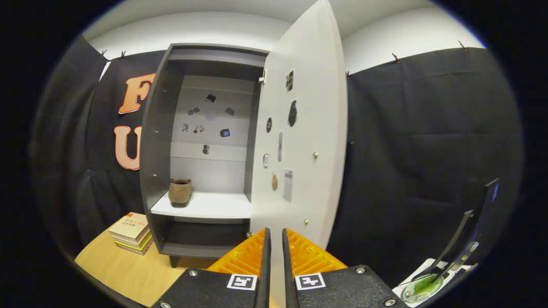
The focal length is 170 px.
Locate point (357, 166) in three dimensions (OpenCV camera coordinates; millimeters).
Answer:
(571, 92, 1067)

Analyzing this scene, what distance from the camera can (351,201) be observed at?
1052 mm

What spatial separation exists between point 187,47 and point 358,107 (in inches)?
44.44

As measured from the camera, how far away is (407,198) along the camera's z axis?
2.435ft

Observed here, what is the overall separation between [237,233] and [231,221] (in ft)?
0.33

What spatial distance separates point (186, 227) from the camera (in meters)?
0.59

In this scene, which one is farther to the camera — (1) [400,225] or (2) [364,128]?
(2) [364,128]

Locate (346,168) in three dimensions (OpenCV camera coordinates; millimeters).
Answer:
(518, 115, 1147)

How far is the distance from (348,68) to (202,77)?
1293 mm

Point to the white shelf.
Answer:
(212, 206)

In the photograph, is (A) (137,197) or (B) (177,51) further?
(A) (137,197)

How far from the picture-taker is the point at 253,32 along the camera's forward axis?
1080mm

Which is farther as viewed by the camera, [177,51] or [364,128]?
[364,128]

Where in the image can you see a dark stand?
(468, 235)

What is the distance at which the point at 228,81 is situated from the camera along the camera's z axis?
0.72 metres

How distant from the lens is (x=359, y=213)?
98.2 cm

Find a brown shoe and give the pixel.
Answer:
(180, 191)

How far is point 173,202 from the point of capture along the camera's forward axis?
43.2cm

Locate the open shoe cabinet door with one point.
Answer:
(301,121)

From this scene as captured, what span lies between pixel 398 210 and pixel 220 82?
125.9 centimetres

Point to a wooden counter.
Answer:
(129, 272)

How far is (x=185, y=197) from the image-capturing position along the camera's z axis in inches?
17.88
